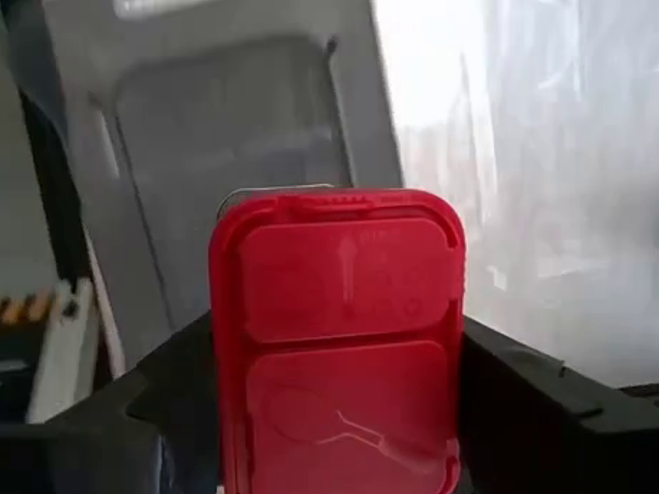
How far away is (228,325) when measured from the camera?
0.081 m

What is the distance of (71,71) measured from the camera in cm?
24.1

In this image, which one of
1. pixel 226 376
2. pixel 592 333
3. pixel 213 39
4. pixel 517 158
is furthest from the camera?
pixel 592 333

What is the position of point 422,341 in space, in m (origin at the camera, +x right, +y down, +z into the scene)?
(0.017, 0.017, 0.087)

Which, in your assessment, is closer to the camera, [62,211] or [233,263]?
[233,263]

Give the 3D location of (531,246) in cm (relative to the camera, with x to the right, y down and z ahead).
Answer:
(11.7, 0.0, 28.0)

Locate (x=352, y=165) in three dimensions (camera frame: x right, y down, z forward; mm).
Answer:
(12, -46, 263)

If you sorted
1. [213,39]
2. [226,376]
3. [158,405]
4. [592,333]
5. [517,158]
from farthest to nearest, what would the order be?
[592,333] > [517,158] > [213,39] > [226,376] > [158,405]

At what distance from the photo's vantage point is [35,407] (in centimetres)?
20.9

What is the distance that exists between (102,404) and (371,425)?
0.162 ft

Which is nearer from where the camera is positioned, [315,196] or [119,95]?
[315,196]

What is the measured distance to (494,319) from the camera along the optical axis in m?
0.286

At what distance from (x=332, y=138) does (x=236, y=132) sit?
5.4 centimetres

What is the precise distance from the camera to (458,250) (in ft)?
0.289

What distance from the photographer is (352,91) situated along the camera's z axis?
0.256 metres

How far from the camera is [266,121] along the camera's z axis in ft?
0.835

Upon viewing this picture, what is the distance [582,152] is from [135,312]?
27.3 cm

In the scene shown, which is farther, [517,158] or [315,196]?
[517,158]

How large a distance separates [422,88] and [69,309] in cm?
23.4

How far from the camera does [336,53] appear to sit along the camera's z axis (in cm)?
25.2

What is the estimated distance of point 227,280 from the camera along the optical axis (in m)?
0.080

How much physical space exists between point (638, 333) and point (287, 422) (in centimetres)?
28.7

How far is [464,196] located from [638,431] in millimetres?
224
